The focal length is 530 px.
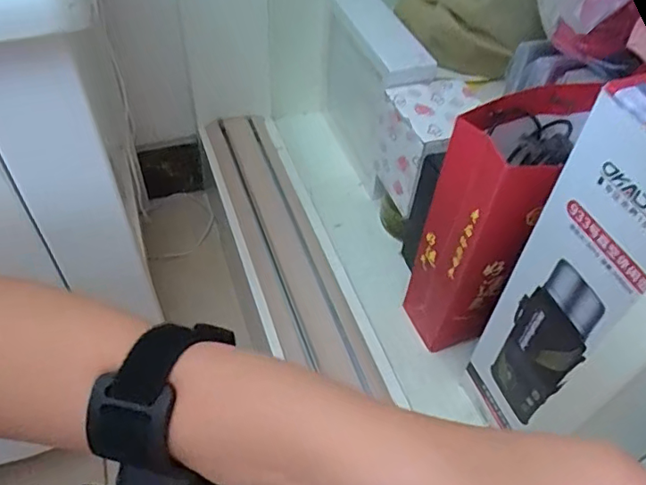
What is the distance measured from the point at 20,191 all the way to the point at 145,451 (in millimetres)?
175

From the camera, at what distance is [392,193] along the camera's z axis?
55.8 cm

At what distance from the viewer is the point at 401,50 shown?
523mm

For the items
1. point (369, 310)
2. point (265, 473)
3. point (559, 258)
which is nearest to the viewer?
point (265, 473)

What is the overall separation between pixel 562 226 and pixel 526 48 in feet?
0.77

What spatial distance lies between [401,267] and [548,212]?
0.871ft

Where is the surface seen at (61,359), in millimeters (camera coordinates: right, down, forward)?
(-112, 50, 228)

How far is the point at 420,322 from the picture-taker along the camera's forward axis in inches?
20.63

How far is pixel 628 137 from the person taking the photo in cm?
26.0

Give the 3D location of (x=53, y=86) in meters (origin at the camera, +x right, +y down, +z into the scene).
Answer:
(-0.127, -0.074, 0.251)

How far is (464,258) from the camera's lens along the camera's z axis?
1.388 ft

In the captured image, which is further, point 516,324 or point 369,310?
point 369,310

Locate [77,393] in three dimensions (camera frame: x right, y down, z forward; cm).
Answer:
(-10.9, 6.7, 23.6)

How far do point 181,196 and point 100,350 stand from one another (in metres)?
0.59

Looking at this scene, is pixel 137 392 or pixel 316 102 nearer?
pixel 137 392

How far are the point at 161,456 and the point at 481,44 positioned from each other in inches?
21.09

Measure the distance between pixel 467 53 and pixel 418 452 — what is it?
20.08 inches

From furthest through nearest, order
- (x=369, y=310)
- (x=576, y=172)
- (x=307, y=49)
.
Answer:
(x=307, y=49) > (x=369, y=310) > (x=576, y=172)

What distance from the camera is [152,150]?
2.447 feet

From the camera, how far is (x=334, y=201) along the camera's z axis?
637 millimetres

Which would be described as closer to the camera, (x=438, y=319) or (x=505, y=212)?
(x=505, y=212)

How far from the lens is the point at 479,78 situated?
574 mm

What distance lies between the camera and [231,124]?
0.71m
